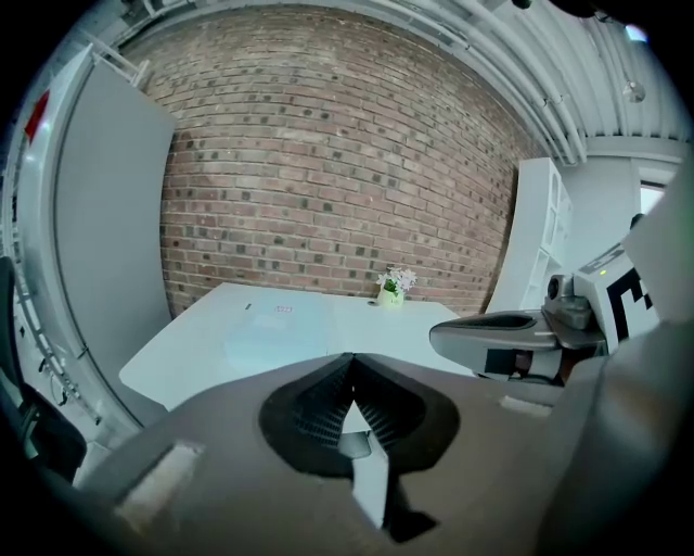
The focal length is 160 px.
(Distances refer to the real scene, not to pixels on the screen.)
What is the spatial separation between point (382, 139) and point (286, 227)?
0.599 metres

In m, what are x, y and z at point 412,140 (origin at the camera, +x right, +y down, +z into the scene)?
(0.314, -0.668, 0.653)

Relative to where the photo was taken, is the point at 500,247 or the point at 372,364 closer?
the point at 372,364

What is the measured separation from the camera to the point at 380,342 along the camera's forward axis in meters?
0.497

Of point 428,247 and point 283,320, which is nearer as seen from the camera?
point 283,320

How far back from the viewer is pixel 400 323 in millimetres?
634

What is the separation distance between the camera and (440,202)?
78.4 centimetres

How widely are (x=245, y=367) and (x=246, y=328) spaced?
0.093 m

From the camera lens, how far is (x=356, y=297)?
0.808m

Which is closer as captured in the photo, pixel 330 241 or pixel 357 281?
pixel 330 241

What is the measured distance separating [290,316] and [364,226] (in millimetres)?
512

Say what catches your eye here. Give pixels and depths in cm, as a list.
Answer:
- table [423, 326]: 62.9 cm

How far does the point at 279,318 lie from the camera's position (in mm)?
421

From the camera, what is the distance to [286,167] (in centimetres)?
58.8

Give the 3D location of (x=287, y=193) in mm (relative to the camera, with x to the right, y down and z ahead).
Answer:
(-258, -338, 623)

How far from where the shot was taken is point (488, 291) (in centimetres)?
109.8

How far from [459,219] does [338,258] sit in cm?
74.9

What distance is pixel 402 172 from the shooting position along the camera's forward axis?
0.696 metres
